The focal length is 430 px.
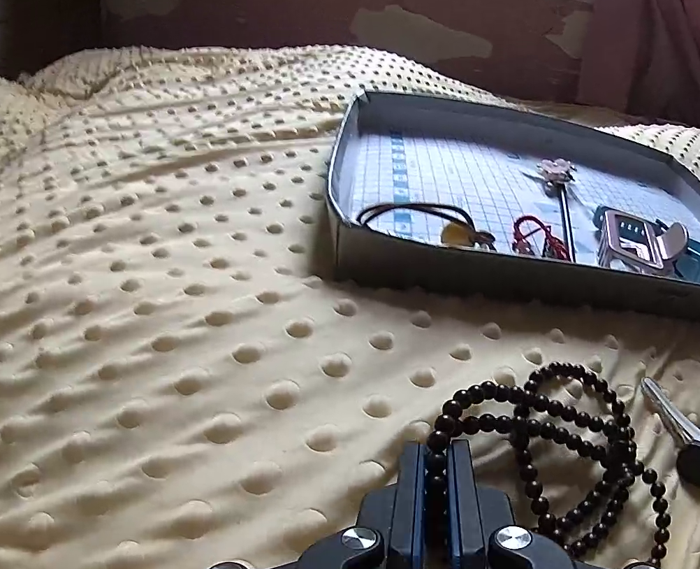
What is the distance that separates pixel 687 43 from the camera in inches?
29.31

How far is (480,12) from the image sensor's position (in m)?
0.93

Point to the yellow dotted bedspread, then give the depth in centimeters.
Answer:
[111, 292], 16.1 centimeters

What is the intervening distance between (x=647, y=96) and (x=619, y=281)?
3.503 ft

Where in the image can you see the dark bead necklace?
(566, 454)

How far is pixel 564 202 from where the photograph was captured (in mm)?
287

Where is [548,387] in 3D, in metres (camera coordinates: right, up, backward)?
(0.074, -0.038, -0.145)

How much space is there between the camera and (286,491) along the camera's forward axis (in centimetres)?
10.4

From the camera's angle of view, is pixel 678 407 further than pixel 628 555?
Yes

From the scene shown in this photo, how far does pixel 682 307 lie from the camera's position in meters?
0.19

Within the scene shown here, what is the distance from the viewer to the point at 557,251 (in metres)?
0.24

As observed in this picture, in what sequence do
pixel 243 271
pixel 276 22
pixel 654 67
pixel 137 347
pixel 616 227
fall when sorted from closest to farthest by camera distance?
pixel 137 347 → pixel 243 271 → pixel 616 227 → pixel 654 67 → pixel 276 22

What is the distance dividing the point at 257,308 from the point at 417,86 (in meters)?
0.51

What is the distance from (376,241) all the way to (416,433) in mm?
89

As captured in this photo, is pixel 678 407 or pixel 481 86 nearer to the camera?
pixel 678 407

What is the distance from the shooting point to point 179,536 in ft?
0.29

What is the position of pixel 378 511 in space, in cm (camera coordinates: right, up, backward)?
(0.5, -4.9, -8.4)

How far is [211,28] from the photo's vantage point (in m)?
1.07

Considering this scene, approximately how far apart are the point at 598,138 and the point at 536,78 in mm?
768
